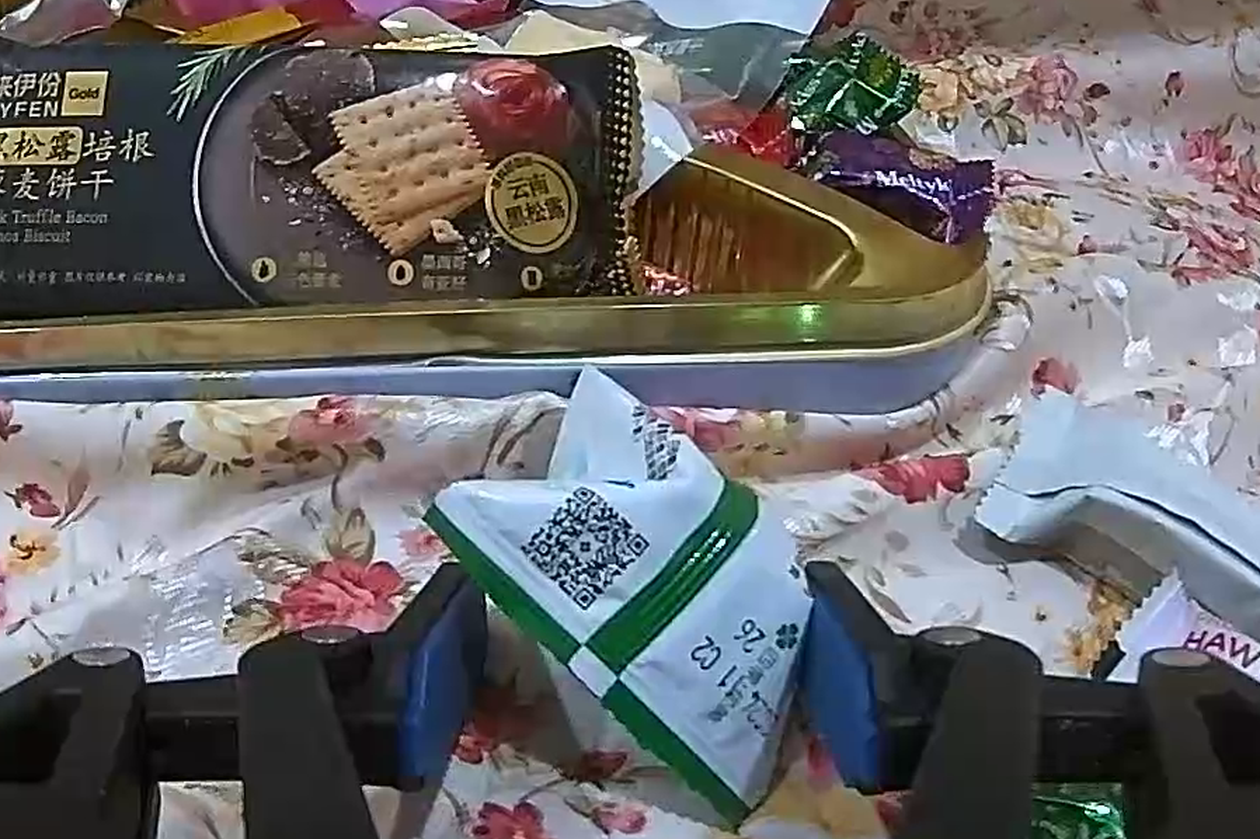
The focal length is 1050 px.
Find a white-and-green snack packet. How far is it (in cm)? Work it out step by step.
Location: (644, 592)
Opposite edges: (566, 683), (743, 485)
Apparent size = √((743 - 566)² + (683 - 485)²) = 266 px
Real size ≈ 3.4 cm
Distance = focal length × real size / apparent size = 1050 × 3.4 / 266 = 13.4 cm
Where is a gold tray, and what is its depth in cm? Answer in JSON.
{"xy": [345, 329], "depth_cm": 17.7}
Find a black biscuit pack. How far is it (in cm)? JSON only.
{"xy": [292, 188], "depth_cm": 18.2}
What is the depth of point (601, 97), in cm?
20.4
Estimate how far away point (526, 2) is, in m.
0.274
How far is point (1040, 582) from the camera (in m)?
0.181
